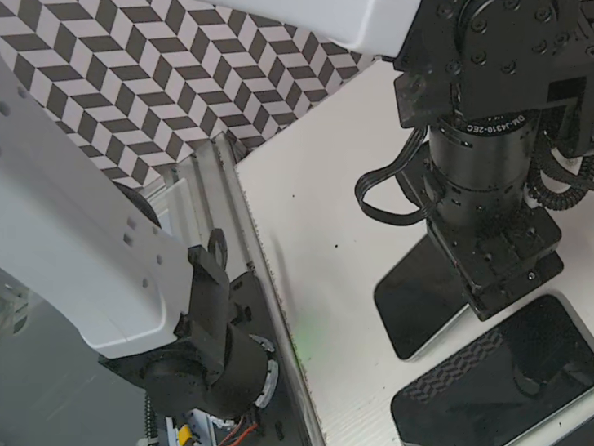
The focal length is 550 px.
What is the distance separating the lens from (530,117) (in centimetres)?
24.7

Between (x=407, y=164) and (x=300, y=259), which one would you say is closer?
(x=407, y=164)

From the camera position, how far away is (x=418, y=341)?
41.7 centimetres

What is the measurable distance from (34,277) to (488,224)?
0.811 ft

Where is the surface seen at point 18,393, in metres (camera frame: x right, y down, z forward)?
(-0.279, 0.162, 0.652)

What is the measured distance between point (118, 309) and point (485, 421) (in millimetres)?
242

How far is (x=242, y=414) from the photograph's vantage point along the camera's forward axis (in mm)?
463

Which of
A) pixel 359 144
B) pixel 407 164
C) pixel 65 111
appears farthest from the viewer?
pixel 65 111

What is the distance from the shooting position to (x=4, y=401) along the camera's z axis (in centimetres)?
65.8

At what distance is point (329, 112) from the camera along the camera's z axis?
0.613m

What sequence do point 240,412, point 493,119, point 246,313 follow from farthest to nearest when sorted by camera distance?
point 246,313 → point 240,412 → point 493,119

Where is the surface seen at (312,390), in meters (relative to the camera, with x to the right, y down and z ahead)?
(0.019, 0.125, 0.458)

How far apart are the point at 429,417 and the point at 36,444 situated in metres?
0.400

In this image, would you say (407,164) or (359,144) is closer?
(407,164)

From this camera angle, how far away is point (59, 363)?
0.640m

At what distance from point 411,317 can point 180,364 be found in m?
0.170

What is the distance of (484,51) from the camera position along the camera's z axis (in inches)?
7.91

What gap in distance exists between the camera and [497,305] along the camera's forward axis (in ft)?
1.078

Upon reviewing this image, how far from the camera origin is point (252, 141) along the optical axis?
28.53 inches

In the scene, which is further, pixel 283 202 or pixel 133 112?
pixel 133 112

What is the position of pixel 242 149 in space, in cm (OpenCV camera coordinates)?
(-5.8, -8.7, 70.3)

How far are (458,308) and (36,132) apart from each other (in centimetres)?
28.5

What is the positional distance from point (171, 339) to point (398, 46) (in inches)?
9.28
